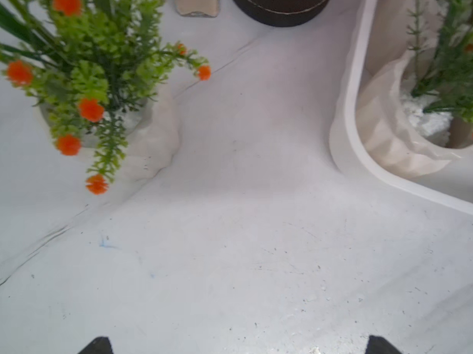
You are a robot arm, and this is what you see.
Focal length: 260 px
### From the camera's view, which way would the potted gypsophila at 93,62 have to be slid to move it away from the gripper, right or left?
left

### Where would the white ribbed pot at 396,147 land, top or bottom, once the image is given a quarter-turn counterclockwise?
top

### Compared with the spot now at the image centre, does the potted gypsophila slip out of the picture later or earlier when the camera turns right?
earlier

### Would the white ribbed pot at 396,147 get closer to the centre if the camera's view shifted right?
yes

